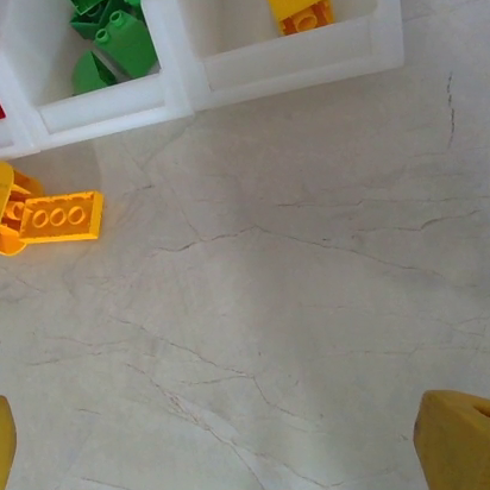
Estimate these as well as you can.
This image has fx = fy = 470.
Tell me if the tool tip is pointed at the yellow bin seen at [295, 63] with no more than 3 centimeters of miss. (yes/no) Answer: No.
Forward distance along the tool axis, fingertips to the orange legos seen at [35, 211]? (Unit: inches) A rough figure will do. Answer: 10 inches forward.
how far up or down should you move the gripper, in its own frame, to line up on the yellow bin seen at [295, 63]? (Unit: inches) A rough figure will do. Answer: The gripper's vertical error to the yellow bin seen at [295, 63], expressed in its own frame, is 2 inches up.
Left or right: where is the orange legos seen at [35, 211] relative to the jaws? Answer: The orange legos seen at [35, 211]? left.
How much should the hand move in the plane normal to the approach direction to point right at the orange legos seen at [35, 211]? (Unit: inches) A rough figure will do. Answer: The gripper should go 5 inches left and 2 inches down.
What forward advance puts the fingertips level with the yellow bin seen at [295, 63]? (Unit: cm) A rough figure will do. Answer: Looks like 20 centimeters.
